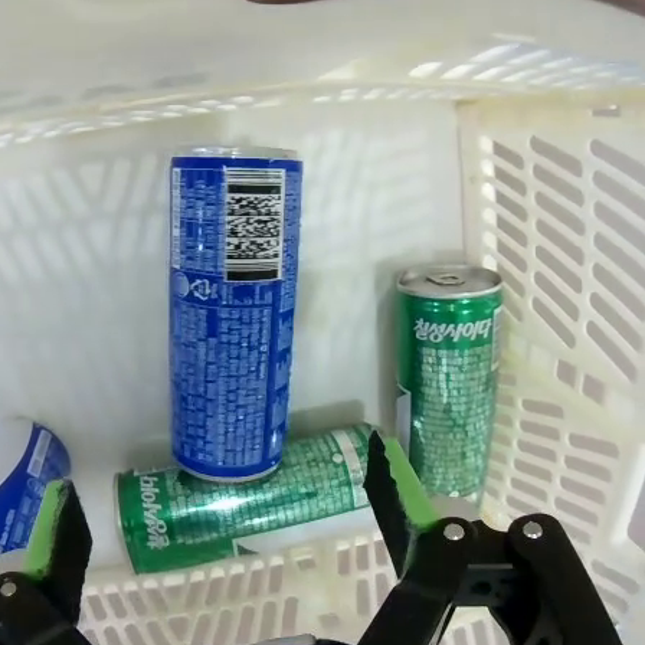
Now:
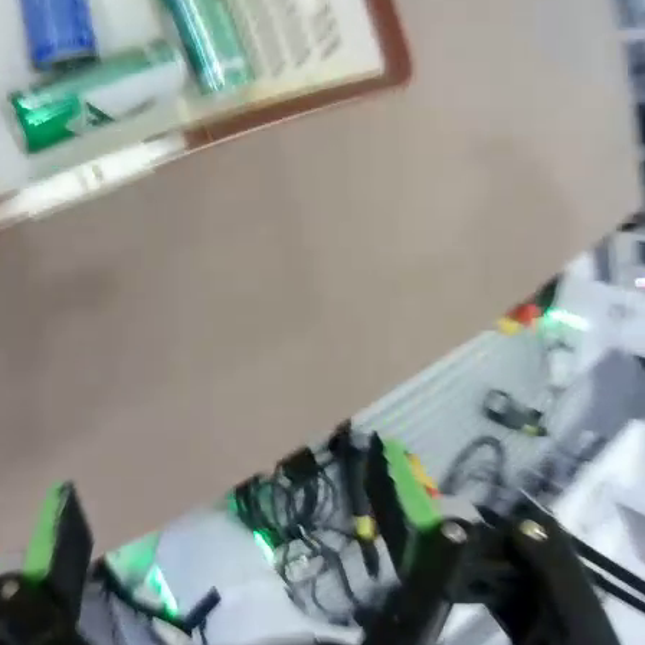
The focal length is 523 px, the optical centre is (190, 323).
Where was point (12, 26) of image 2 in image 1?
[148, 343]
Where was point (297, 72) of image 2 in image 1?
hidden
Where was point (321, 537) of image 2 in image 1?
out of view
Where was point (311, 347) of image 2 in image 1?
out of view
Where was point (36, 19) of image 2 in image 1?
[191, 406]
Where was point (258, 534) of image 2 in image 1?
out of view
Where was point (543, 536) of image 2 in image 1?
on the gripper
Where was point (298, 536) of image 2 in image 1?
out of view
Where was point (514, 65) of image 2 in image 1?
out of view
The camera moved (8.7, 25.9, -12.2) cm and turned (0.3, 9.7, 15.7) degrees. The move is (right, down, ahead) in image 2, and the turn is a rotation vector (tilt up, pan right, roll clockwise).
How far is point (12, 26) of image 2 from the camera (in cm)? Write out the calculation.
In image 1: (148, 343)
Lens distortion: too large to triangulate
Depth ~ 35.6 cm
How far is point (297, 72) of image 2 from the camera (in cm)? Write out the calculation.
In image 1: hidden, so can't triangulate
Depth ~ 34.4 cm
